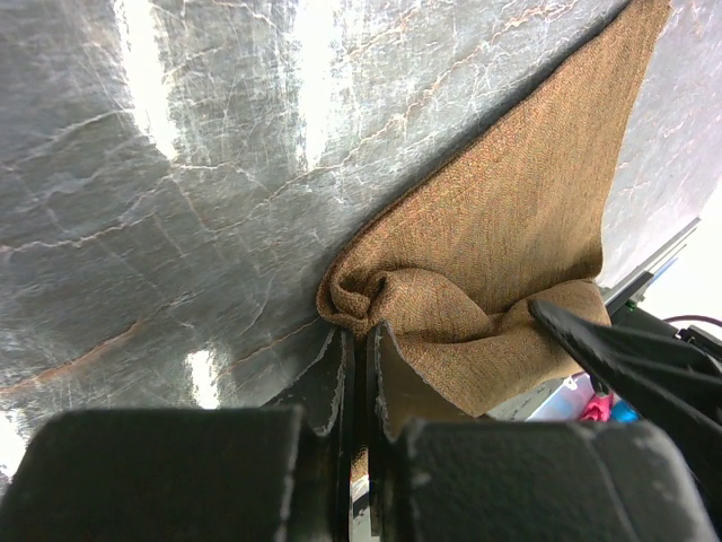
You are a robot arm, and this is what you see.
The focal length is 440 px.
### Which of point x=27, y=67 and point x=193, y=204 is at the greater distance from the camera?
point x=193, y=204

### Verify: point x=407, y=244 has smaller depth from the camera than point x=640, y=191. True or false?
True

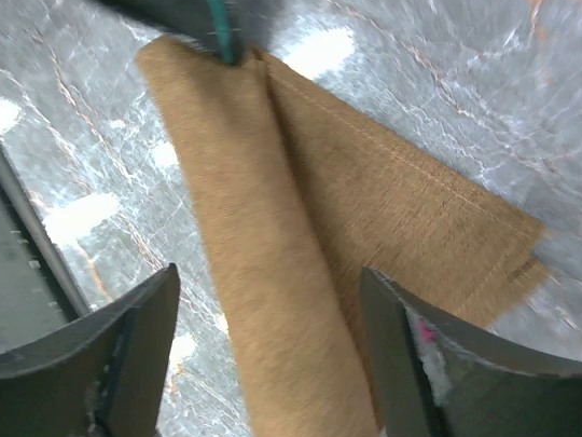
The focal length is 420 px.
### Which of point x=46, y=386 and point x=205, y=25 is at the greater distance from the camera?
point x=205, y=25

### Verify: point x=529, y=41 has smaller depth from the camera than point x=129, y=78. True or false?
True

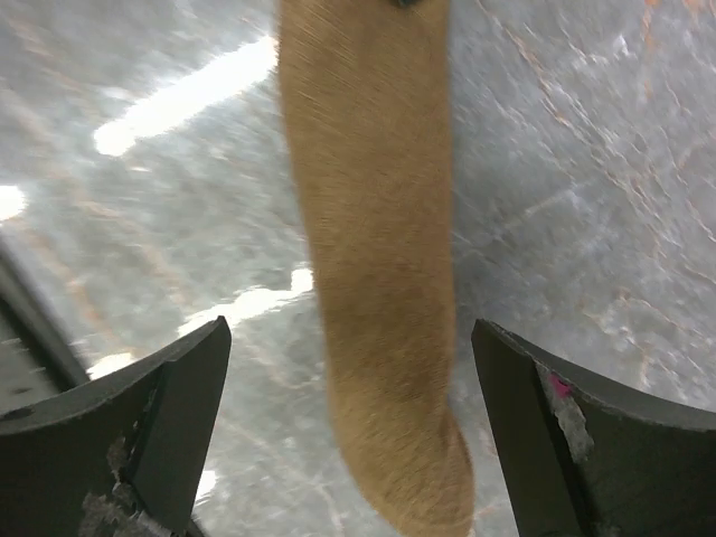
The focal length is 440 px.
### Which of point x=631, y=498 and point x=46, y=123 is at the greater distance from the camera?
point x=46, y=123

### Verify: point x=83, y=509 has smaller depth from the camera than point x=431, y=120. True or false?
True

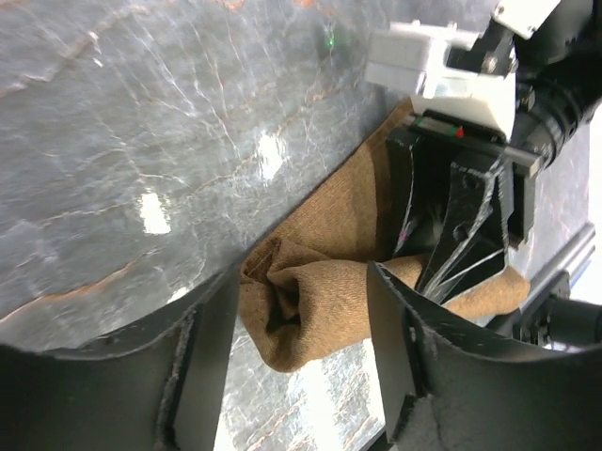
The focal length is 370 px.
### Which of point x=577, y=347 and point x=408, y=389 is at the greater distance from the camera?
point x=577, y=347

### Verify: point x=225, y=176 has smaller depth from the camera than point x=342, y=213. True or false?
True

